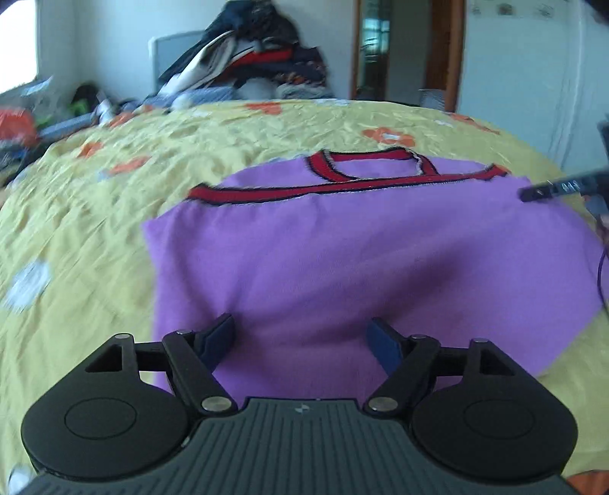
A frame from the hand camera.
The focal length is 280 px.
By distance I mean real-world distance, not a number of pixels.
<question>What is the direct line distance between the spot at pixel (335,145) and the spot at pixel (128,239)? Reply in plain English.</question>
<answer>Taking depth into account, the spot at pixel (335,145) and the spot at pixel (128,239) are 0.314 m apart.</answer>
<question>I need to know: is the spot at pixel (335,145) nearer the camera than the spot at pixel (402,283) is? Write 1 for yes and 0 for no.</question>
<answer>0</answer>
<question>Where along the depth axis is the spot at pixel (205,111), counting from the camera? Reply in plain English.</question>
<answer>The camera sees the spot at pixel (205,111) at a depth of 0.591 m.</answer>
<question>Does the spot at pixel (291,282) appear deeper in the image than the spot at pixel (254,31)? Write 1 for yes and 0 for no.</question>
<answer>0</answer>
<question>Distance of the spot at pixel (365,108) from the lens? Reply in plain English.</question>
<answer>Measured from the camera, the spot at pixel (365,108) is 0.634 m away.</answer>
